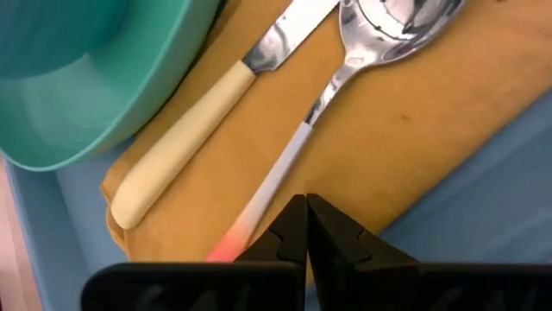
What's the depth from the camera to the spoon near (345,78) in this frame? It's 0.101 m away.
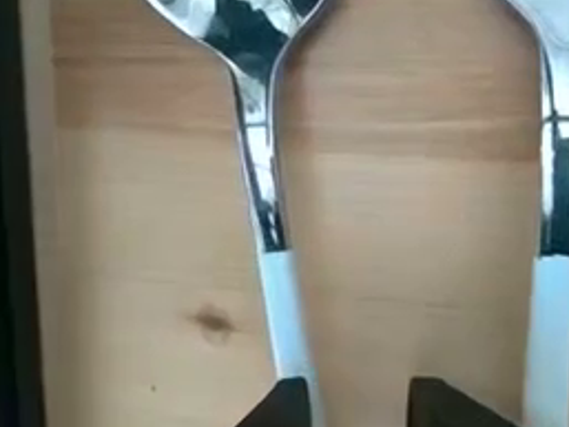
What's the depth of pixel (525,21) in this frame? It's 0.098 m away.
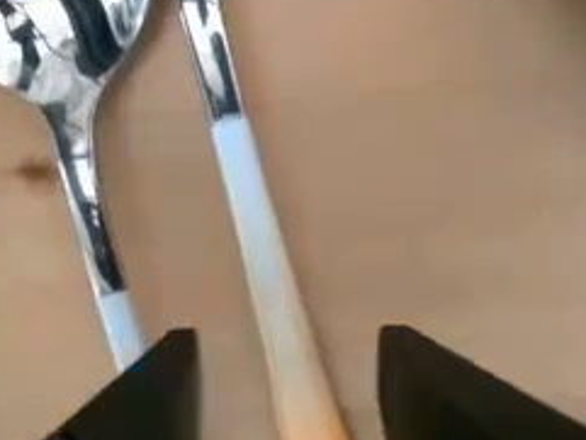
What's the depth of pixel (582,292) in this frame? It's 0.118 m away.
